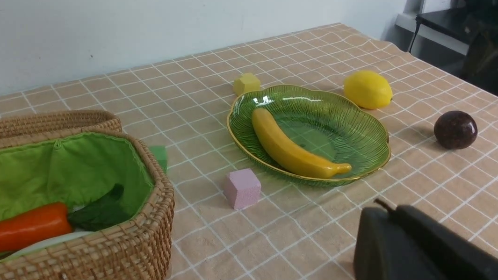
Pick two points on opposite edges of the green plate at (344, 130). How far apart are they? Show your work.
Physical span ≈ 25.1 cm
Edges: (226, 121), (390, 151)
Span in the image = sqrt((390 - 226)^2 + (151 - 121)^2) = 167 px
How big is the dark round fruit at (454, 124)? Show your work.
Physical span ≈ 6.3 cm
Edges: (453, 111), (457, 149)
Span in the image = sqrt((457 - 453)^2 + (149 - 111)^2) = 38 px
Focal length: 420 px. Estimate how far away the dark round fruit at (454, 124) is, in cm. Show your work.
Depth = focal length * physical span / span in the image = 420 * 6.3 / 38 = 69.6 cm
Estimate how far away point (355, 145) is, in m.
0.68
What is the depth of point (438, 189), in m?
0.63
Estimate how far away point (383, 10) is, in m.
1.32
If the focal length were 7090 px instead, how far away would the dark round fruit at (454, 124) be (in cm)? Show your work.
Depth = focal length * physical span / span in the image = 7090 * 6.3 / 38 = 1175.4 cm
